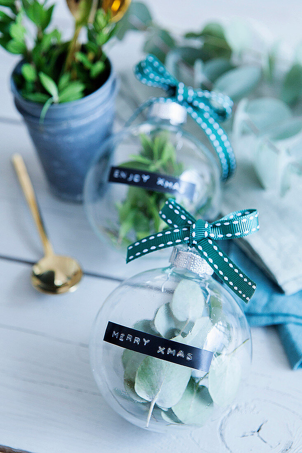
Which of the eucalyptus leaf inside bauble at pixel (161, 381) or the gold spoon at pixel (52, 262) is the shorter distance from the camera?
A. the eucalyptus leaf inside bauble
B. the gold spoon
A

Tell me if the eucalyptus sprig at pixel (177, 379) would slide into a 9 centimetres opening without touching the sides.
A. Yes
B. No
A

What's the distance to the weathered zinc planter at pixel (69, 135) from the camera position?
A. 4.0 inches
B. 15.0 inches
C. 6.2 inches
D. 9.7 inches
B

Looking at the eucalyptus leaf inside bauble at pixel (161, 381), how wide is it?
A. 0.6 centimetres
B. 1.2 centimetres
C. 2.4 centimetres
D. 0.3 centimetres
C

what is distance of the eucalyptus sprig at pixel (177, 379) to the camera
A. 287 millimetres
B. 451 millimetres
A

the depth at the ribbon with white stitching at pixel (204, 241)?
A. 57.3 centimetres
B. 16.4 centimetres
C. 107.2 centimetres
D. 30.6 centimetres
D

